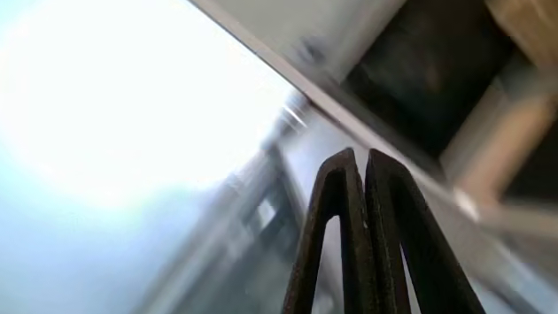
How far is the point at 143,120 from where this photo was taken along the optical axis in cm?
69.4

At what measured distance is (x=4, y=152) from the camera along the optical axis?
2.155 ft

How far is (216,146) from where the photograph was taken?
0.719m

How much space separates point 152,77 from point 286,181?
0.743ft

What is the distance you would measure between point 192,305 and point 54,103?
31.1 centimetres

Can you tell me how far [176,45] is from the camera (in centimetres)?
70.1

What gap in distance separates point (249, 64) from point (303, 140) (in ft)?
0.383

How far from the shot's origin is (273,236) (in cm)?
79.3

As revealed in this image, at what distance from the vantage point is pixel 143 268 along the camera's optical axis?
0.687 metres

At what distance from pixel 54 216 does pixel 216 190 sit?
186 millimetres

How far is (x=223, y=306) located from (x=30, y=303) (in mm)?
242

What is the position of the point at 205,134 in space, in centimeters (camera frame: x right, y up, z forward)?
(-8.9, 2.8, 71.5)

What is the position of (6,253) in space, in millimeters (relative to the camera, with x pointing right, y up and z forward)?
(-303, -108, 654)

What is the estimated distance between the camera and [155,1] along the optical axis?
0.691 metres

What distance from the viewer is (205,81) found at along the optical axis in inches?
28.10

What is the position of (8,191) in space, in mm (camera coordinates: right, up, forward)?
(-301, -39, 657)

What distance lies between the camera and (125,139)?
689 mm

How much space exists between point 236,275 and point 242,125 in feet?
0.689
